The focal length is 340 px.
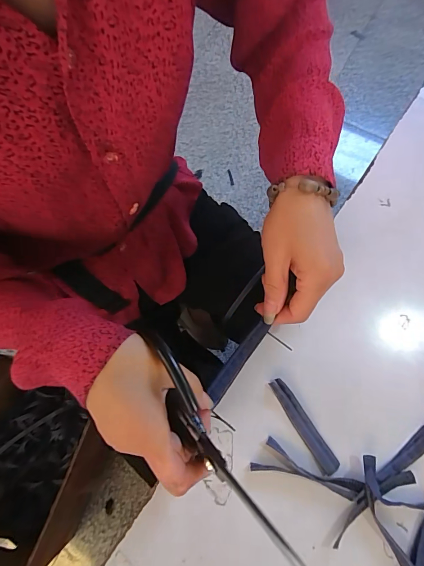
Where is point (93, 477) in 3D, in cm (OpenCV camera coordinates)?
(-33.2, 54.4, 95.4)

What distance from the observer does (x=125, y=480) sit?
1.012 metres

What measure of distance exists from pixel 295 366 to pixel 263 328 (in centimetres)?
5.1

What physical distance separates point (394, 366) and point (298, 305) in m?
0.122

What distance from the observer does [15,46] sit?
0.188m

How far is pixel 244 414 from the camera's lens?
0.309 m

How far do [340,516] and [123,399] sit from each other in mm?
208

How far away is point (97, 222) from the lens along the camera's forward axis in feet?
1.064

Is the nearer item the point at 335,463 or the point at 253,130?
the point at 335,463

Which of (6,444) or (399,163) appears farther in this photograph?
(6,444)

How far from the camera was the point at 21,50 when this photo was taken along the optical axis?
19.1 cm

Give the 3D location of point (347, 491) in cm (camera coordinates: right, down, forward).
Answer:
(11.4, 17.6, 28.5)

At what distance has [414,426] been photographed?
0.993ft

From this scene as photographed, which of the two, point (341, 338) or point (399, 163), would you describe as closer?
point (341, 338)

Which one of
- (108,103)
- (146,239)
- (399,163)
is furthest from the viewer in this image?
(146,239)

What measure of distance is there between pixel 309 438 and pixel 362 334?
0.362ft

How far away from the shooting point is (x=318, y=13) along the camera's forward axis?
0.297 metres

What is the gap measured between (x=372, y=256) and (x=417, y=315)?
0.236 feet

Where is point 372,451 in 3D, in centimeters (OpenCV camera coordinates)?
(13.9, 14.7, 29.4)

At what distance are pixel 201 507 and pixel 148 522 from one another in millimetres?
45

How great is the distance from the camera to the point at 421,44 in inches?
58.42

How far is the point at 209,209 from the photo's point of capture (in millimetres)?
615

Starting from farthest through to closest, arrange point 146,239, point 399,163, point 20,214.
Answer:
point 146,239
point 399,163
point 20,214
